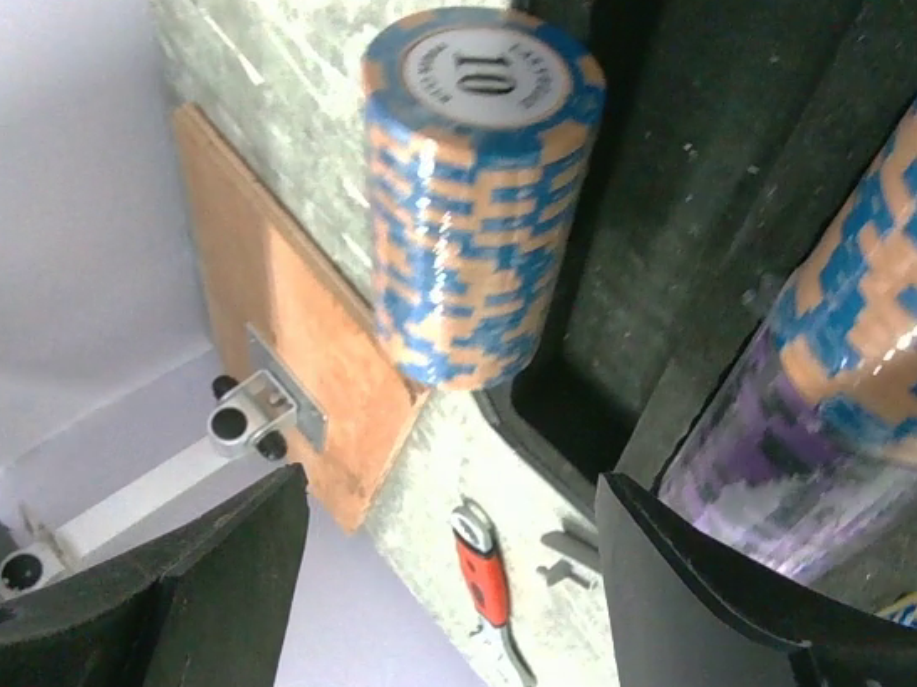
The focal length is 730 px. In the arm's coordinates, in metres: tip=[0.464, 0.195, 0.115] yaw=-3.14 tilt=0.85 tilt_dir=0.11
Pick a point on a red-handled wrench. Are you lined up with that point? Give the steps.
Red-handled wrench: pixel (476, 540)
Where the gripper would land if lowered straight down: (671, 307)
Offset right in the image ≈ -0.087 m
Offset up in the image ≈ -0.306 m
Image right, in the arm's axes = (cos(yaw), sin(yaw)) = (cos(-3.14), sin(-3.14)) = (-1.000, -0.002)
Image up, in the arm's axes = (-sin(yaw), cos(yaw)) = (0.002, -1.000)
Move = offset right × image right + offset up × image up = -0.087 × (-1.000, -0.002) + (-0.306) × (0.002, -1.000) = (0.086, 0.306) m
Goal = tip + move = (0.464, 0.195) + (0.086, 0.306) = (0.550, 0.501) m
Length of the move = √(0.086² + 0.306²) = 0.318 m
Lined up (within 0.02 m)? 0.318 ≥ 0.02, so no
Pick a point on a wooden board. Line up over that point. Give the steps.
Wooden board: pixel (274, 285)
Where the gripper would land if lowered straight down: (671, 307)
Offset right in the image ≈ -0.273 m
Offset up in the image ≈ -0.211 m (measured in the arm's xy plane; from this camera angle, the point appears above the landing spot)
Image right, in the arm's axes = (cos(yaw), sin(yaw)) = (cos(-3.14), sin(-3.14)) = (-1.000, -0.002)
Image up, in the arm's axes = (-sin(yaw), cos(yaw)) = (0.002, -1.000)
Move = offset right × image right + offset up × image up = -0.273 × (-1.000, -0.002) + (-0.211) × (0.002, -1.000) = (0.273, 0.212) m
Goal = tip + move = (0.464, 0.195) + (0.273, 0.212) = (0.737, 0.407) m
Length of the move = √(0.273² + 0.212²) = 0.346 m
Already lined up (within 0.02 m)? 0.346 ≥ 0.02, so no
